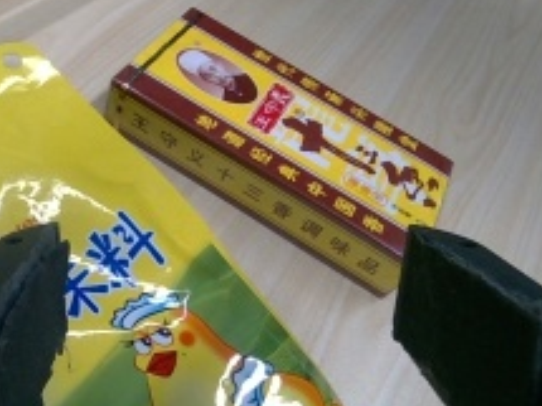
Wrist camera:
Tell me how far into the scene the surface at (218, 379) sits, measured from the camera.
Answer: 13.5 centimetres or so.
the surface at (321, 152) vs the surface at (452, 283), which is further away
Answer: The more distant is the surface at (321, 152).
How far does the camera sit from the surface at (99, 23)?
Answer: About 23.0 centimetres.
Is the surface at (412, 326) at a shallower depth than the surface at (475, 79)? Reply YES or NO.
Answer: YES
